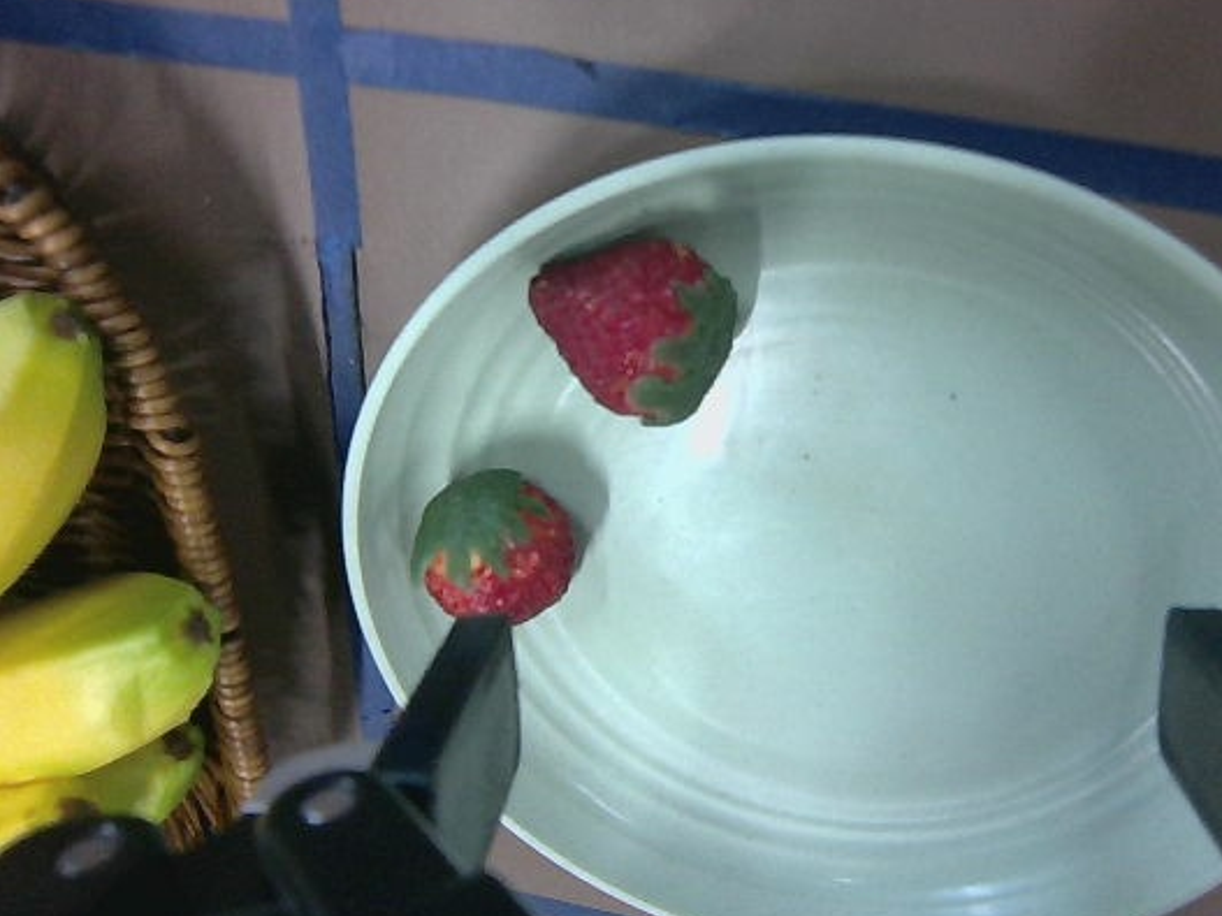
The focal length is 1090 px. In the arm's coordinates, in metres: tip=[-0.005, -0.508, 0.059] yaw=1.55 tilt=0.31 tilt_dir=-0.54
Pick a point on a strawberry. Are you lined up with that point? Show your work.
Strawberry: at (638, 314)
Where the gripper would land: (867, 440)
Gap right in the picture ≈ -0.036 m
Gap up in the picture ≈ 0.035 m
Picture right, in the arm's axes = (cos(yaw), sin(yaw)) = (cos(1.55), sin(1.55)) = (0.021, 1.000)
Picture up, in the arm's axes = (-sin(yaw), cos(yaw)) = (-1.000, 0.021)
Move = gap right · picture right + gap up · picture up = -0.036 · (0.021, 1.000) + 0.035 · (-1.000, 0.021) = (-0.036, -0.035) m
New position = tip + move = (-0.005, -0.508) + (-0.036, -0.035) = (-0.041, -0.543) m
Length of the move = √((-0.036)² + (-0.035)²) = 0.050 m
Lined up (within 0.02 m)? 0.050 ≥ 0.02, so no
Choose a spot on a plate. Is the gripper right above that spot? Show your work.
Plate: at (840, 675)
Where the gripper would land: (867, 440)
Gap right in the picture ≈ -0.005 m
Gap up in the picture ≈ -0.061 m
Picture right, in the arm's axes = (cos(yaw), sin(yaw)) = (cos(1.55), sin(1.55)) = (0.021, 1.000)
Picture up, in the arm's axes = (-sin(yaw), cos(yaw)) = (-1.000, 0.021)
Move = gap right · picture right + gap up · picture up = -0.005 · (0.021, 1.000) + (-0.061) · (-1.000, 0.021) = (0.061, -0.006) m
New position = tip + move = (-0.005, -0.508) + (0.061, -0.006) = (0.056, -0.514) m
Length of the move = √(0.061² + (-0.006)²) = 0.061 m
Lined up (within 0.02 m)? 0.061 ≥ 0.02, so no
